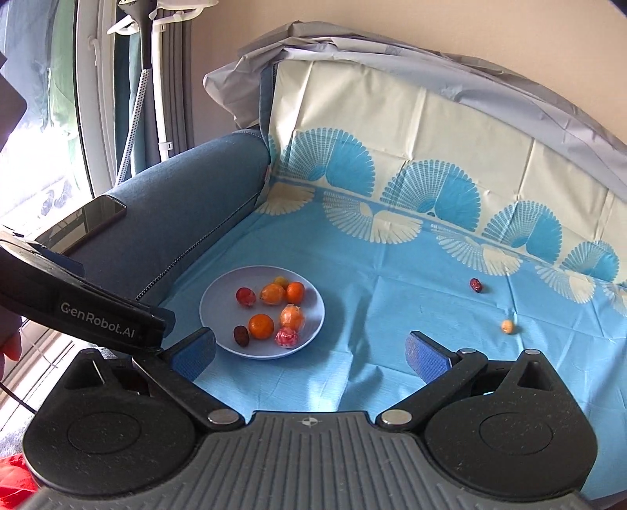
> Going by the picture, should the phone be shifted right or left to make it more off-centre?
left
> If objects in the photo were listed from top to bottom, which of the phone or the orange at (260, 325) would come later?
the orange
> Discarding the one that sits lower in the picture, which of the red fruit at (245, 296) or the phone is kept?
the phone
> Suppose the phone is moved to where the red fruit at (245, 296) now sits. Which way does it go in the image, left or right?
right
